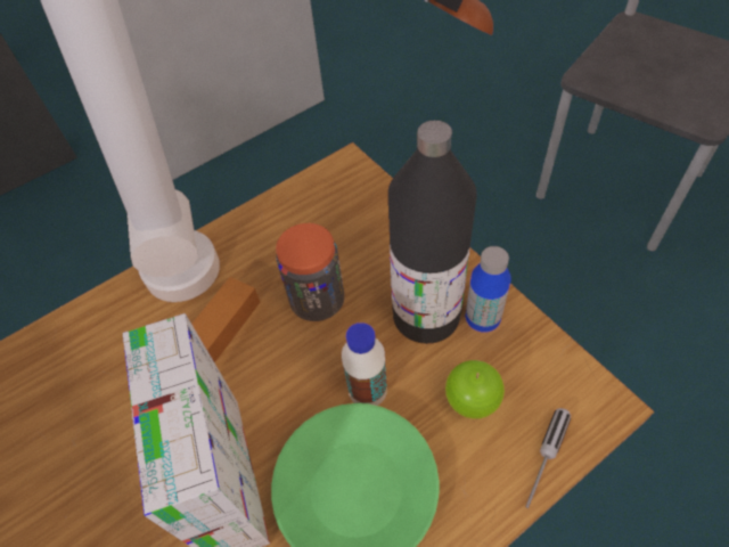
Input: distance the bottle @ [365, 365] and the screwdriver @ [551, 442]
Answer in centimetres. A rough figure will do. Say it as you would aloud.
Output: twenty-three centimetres
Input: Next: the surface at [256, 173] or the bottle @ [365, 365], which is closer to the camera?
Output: the bottle @ [365, 365]
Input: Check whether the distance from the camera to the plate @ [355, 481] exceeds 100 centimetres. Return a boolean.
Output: false
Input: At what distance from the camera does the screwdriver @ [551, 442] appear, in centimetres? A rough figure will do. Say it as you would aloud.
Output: sixty-six centimetres
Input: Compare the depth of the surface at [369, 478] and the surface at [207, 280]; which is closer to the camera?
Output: the surface at [369, 478]
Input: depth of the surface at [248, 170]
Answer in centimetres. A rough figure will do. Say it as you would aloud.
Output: two hundred fifteen centimetres
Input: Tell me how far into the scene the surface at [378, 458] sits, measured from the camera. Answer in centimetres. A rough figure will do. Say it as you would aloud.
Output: sixty-seven centimetres
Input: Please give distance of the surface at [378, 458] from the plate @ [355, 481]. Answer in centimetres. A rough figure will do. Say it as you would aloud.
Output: four centimetres
